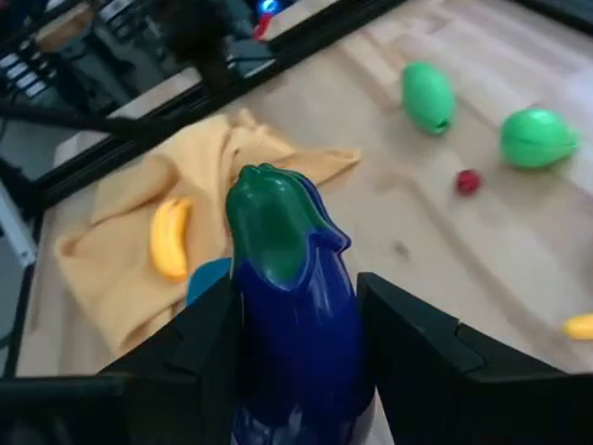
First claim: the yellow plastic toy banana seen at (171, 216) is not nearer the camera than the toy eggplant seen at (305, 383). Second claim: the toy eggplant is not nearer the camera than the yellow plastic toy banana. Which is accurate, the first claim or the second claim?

the first claim

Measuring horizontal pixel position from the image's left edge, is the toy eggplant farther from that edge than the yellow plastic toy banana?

yes

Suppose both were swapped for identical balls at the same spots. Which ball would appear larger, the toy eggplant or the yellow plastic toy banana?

the toy eggplant

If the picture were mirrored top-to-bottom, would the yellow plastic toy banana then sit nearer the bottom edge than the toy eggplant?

yes

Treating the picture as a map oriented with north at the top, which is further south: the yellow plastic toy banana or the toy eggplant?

the toy eggplant

